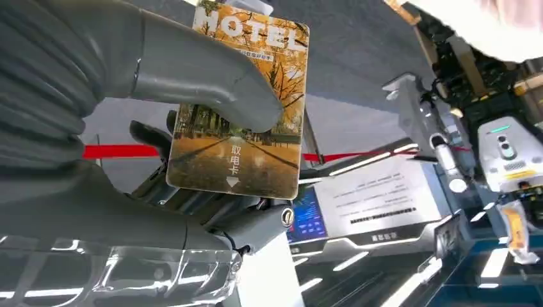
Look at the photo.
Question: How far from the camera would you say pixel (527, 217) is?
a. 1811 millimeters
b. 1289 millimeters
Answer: b. 1289 millimeters

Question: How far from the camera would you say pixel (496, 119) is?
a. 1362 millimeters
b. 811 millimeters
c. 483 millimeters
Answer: a. 1362 millimeters

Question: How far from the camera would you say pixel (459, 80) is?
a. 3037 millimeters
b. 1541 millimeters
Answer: b. 1541 millimeters

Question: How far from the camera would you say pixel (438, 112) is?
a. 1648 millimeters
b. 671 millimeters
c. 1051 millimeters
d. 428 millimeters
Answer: a. 1648 millimeters

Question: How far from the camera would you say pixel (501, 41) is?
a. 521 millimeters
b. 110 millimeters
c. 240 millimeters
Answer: a. 521 millimeters

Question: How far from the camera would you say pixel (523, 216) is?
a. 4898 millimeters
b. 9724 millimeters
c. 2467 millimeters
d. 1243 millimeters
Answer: d. 1243 millimeters

